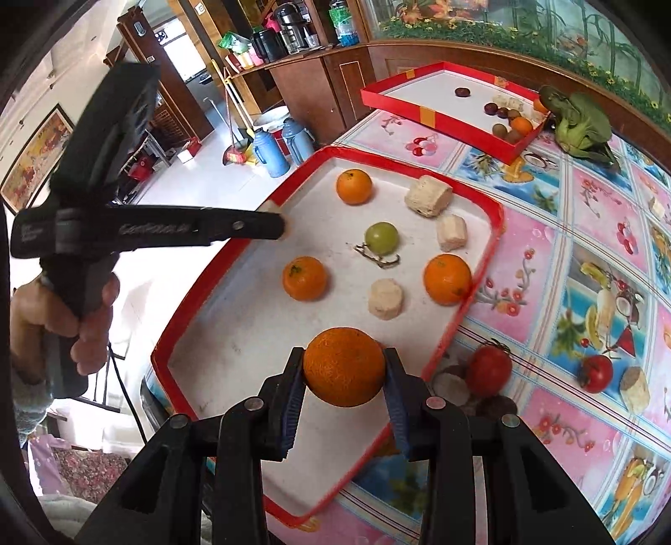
How about the big orange, does it exceed 1.5 centimeters across?
(A) Yes (B) No
(A)
What distance separates the green fruit from the camera?
(A) 50.0 centimeters (B) 79.1 centimeters (C) 31.6 centimeters (D) 20.0 centimeters
(D)
What's the straight distance from the counter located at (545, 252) over to the green fruit located at (381, 238)?
(A) 9.7 centimeters (B) 15.8 centimeters (C) 25.8 centimeters
(B)
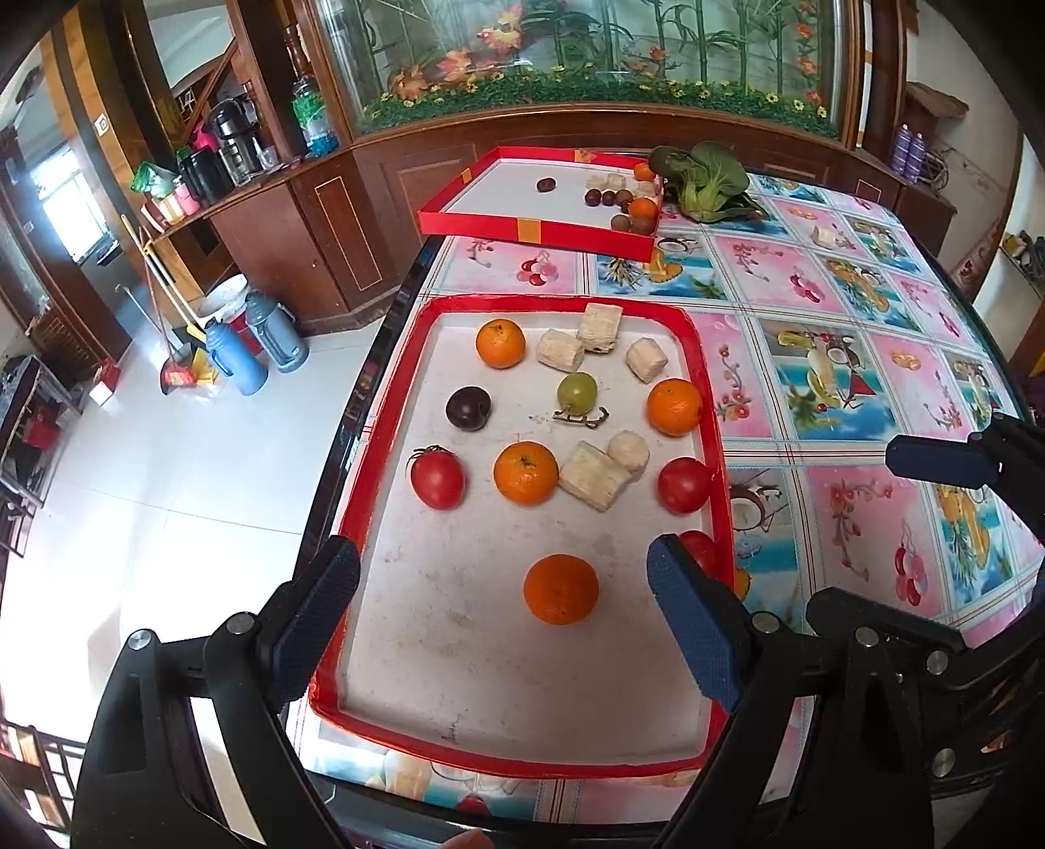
How about the dark plum, does it exceed 5 centimeters across?
(A) No (B) Yes
(A)
What distance separates the red tray from the camera?
(A) 24.9 centimeters (B) 9.2 centimeters (C) 5.6 centimeters (D) 15.1 centimeters
(A)
What's the straight distance from the green grape located at (577, 392) over to the orange located at (560, 590)?
(A) 26.2 centimeters (B) 5.7 centimeters (C) 12.2 centimeters
(C)
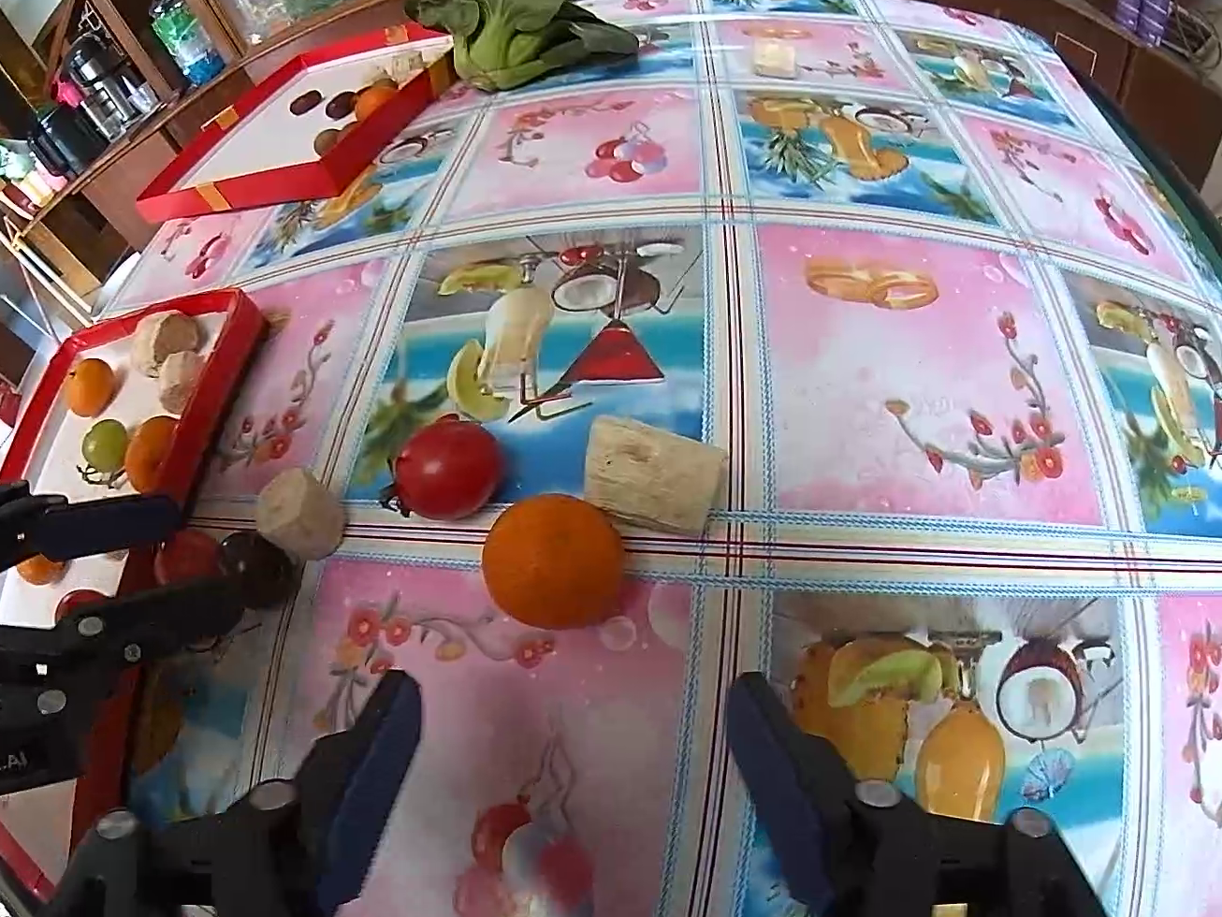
How about the red tomato, does it exceed 1 centimeter across?
(A) Yes (B) No
(A)
What distance separates the red tomato from the camera?
(A) 8.3 centimeters (B) 16.2 centimeters
(B)
What's the straight distance from the red tomato located at (449, 471) over to the orange located at (556, 560)?
(A) 15.7 centimeters (B) 4.7 centimeters (C) 8.6 centimeters (D) 2.5 centimeters
(B)
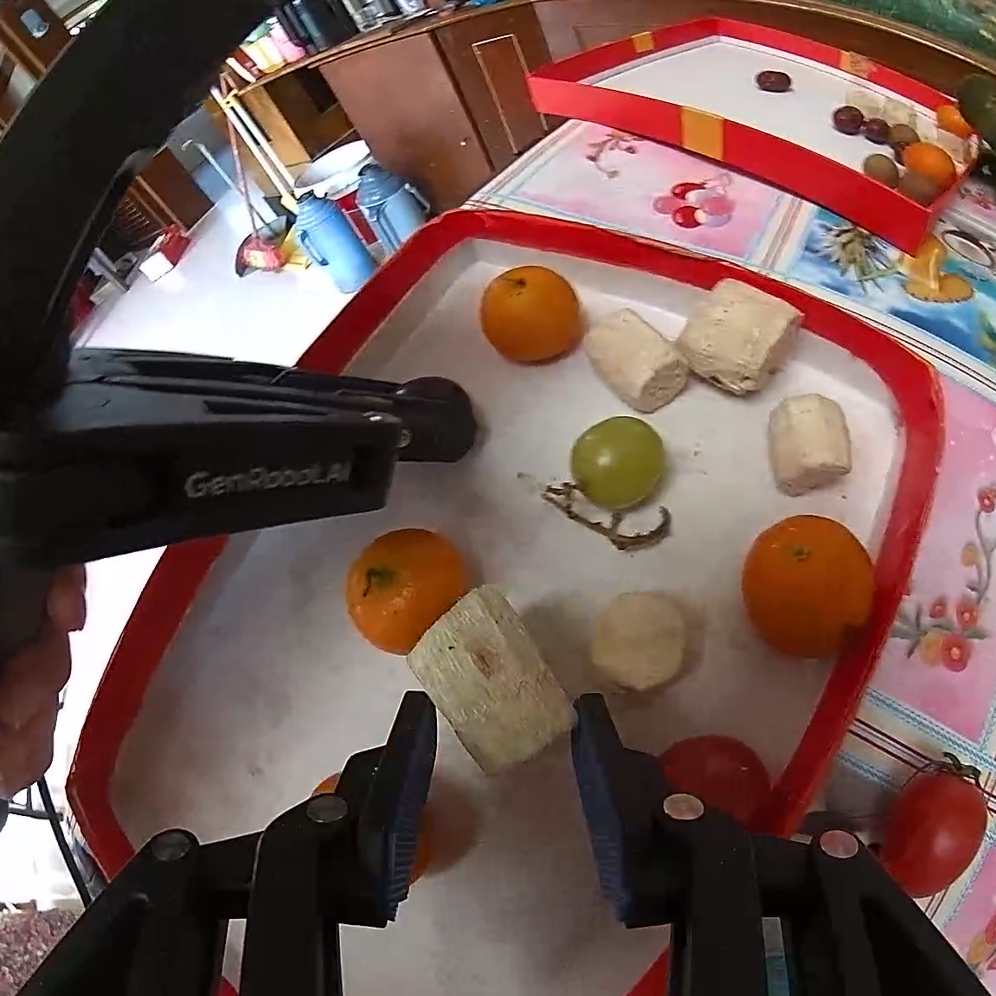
What distance separates the orange from the camera?
(A) 13.7 centimeters (B) 21.9 centimeters
(A)
What's the straight distance from the orange located at (404, 590) over to the red-rimmed white tray located at (910, 512)?
(A) 10.0 centimeters (B) 14.2 centimeters
(B)
